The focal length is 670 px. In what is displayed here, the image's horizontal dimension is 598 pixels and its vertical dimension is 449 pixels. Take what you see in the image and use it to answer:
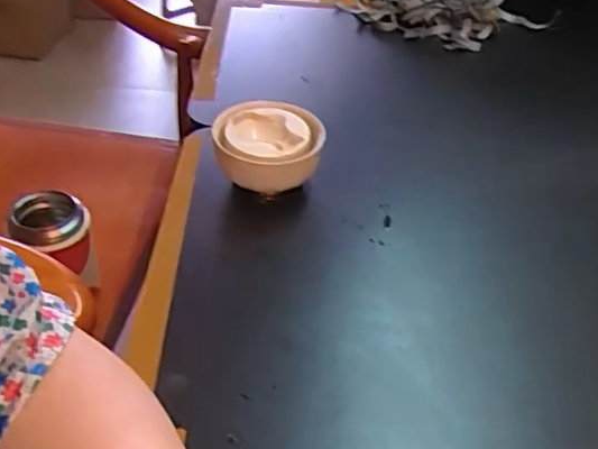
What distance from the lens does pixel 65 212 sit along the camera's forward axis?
2.608ft

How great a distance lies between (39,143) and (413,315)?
0.84 meters

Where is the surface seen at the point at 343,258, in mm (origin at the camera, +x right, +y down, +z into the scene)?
(35, 26, 520)

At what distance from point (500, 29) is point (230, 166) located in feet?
1.70

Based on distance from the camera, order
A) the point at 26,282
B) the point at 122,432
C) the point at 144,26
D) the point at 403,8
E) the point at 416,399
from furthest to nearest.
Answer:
the point at 144,26
the point at 403,8
the point at 416,399
the point at 26,282
the point at 122,432

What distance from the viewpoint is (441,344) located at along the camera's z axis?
0.47m

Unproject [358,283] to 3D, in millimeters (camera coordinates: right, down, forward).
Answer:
(44, 44, 501)

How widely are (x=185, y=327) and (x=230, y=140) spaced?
0.17 metres

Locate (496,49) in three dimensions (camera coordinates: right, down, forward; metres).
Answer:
(0.260, -0.229, 0.879)

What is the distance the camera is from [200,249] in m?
0.52

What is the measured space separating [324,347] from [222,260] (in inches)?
4.27

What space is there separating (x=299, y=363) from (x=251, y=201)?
0.562 feet

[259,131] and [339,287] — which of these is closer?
[339,287]

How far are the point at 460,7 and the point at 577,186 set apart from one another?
34.1 centimetres

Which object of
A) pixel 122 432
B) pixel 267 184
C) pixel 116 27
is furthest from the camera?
pixel 116 27

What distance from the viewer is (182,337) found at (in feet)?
1.49

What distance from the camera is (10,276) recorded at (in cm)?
35.4

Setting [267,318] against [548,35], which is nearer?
[267,318]

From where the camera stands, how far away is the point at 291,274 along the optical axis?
507 millimetres

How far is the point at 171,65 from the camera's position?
2142 millimetres

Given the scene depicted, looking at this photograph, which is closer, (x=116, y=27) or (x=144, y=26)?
(x=144, y=26)

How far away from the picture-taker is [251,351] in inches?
17.75

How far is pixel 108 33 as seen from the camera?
2.12 m
